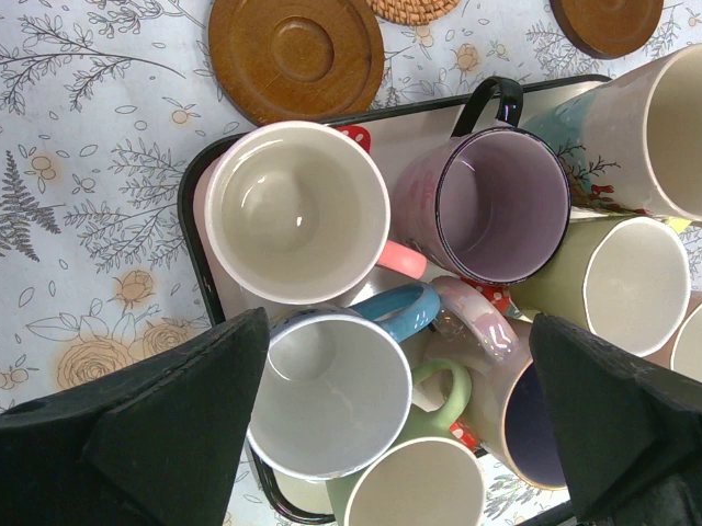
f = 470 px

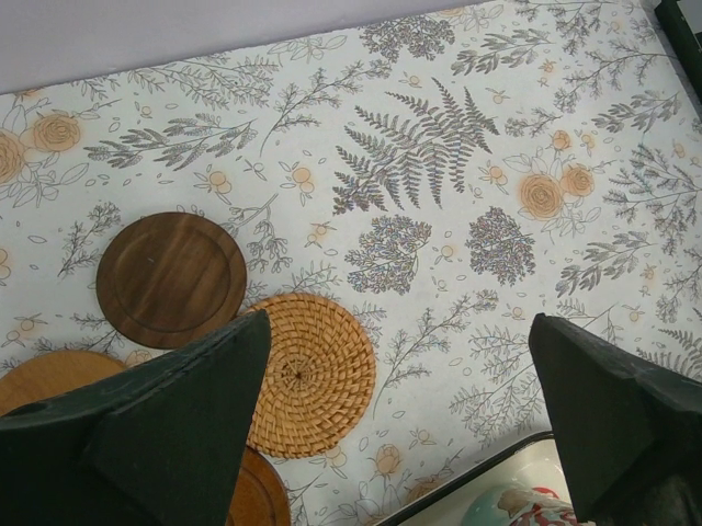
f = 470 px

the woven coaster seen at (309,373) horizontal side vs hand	left
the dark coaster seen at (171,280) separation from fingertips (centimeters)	22
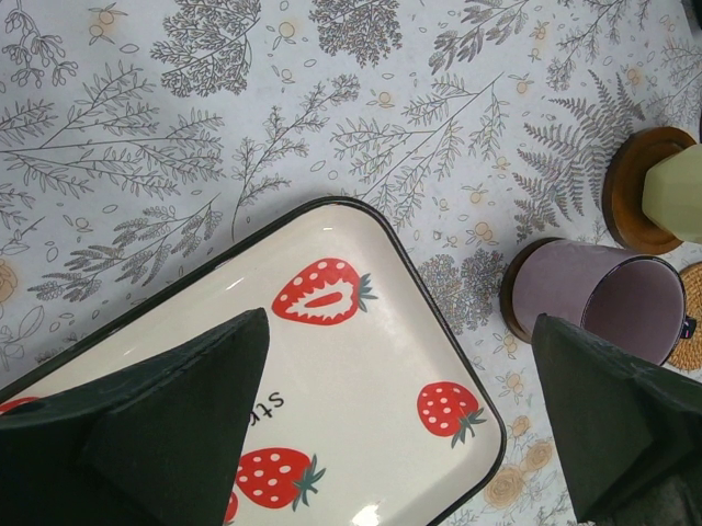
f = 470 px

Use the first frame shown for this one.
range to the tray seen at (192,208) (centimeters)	28
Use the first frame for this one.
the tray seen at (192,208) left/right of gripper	left
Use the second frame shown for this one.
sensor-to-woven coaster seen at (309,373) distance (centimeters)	32
